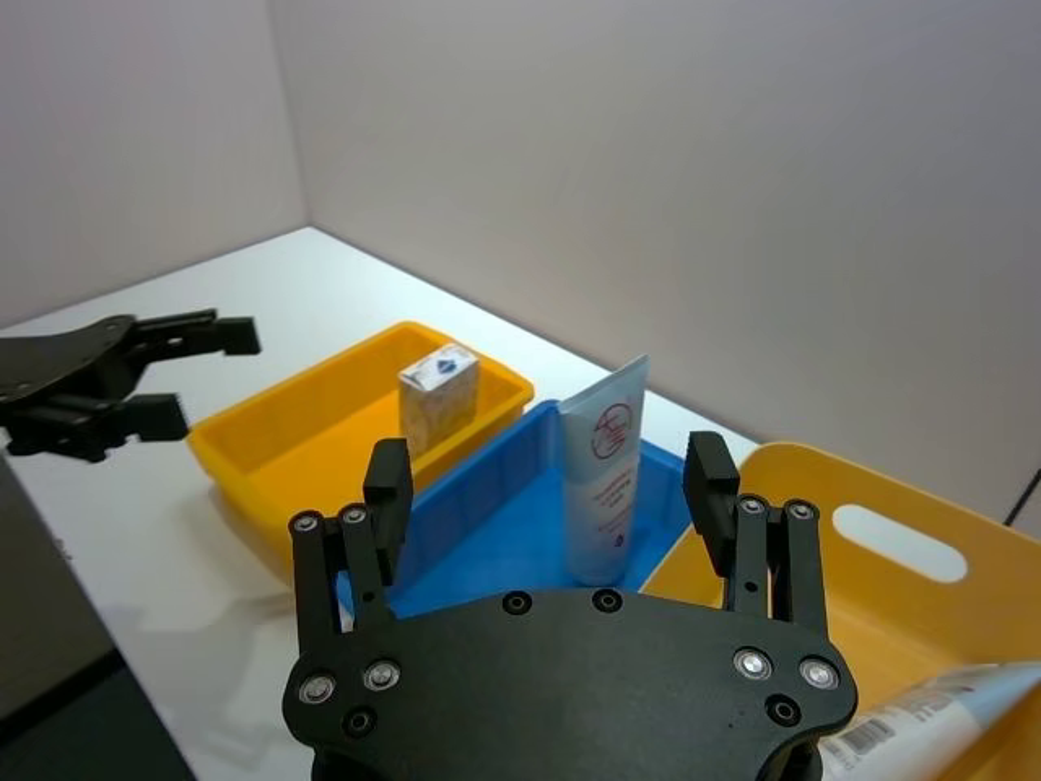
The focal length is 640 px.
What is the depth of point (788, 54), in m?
0.426
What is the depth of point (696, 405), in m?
0.640
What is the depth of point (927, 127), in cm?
38.9
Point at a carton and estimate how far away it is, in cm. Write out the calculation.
Pixel: (439, 401)
Endpoints: (401, 423), (480, 363)
Span in the image = sqrt((480 - 401)^2 + (423 - 363)^2) = 99 px
Real span ≈ 8.4 cm
Depth = focal length * real span / span in the image = 640 * 8.4 / 99 = 54.3 cm
